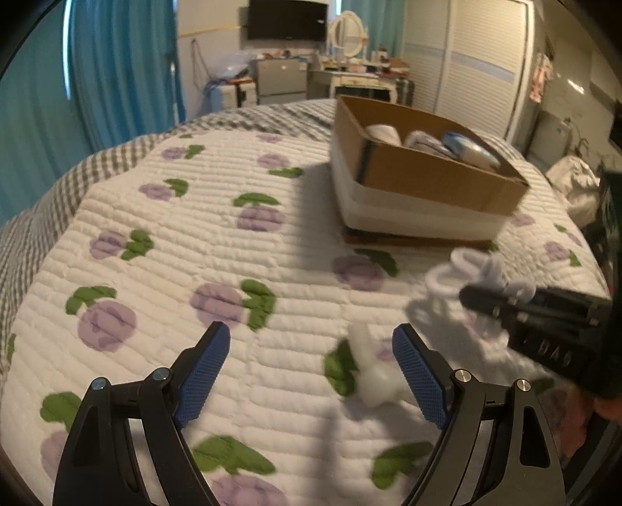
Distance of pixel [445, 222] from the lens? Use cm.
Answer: 20.8 cm
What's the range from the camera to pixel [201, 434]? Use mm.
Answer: 104 mm
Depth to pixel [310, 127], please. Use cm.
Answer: 41.9 cm
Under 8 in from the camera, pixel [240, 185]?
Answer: nope
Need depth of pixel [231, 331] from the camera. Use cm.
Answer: 16.7 cm
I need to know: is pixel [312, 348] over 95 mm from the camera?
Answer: yep
